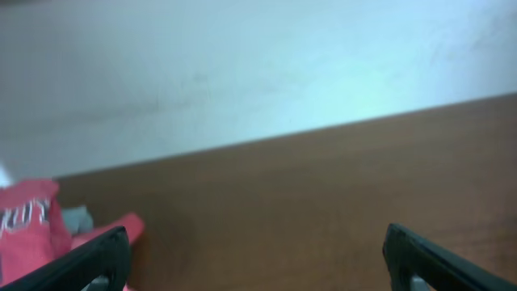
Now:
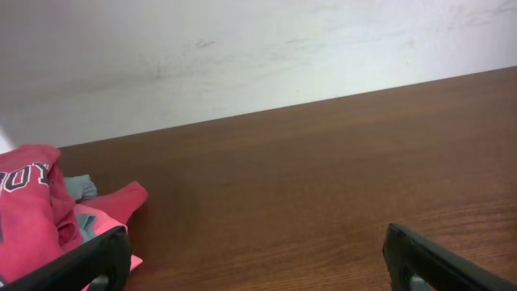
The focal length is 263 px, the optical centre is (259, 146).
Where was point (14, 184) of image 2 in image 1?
[15, 223]
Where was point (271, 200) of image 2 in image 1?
[266, 231]
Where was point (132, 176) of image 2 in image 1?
[129, 206]
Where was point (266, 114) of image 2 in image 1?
[261, 142]
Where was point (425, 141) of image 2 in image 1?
[414, 169]
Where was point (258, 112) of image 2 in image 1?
[253, 141]
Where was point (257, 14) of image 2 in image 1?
[251, 50]
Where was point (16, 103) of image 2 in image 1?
[16, 134]
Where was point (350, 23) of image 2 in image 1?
[339, 57]
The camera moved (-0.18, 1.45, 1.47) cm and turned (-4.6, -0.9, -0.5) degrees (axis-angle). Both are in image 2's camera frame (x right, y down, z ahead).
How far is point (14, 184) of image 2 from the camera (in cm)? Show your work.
In image 1: (15, 223)
Lens distortion: small
Without the rotation = (15, 223) rotated by (4.6, 0.9, 0.5) degrees = (27, 198)
Parallax in y = 198 - 184 = 14 px
Pixels from centre = 198 - 146 = 52 px
Depth = (focal length * move down - pixels from centre * move ahead) / parallax = (263 * 1.45 - 52 * 1.47) / 14 = (381.35 - 76.44) / 14 = 304.91 / 14 = 21.8 cm
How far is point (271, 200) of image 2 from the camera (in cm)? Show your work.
In image 1: (266, 231)
Lens distortion: small
Without the rotation = (266, 231) rotated by (4.6, 0.9, 0.5) degrees = (269, 208)
Parallax in y = 208 - 200 = 8 px, too small to triangulate
Depth ≈ 35.4 cm
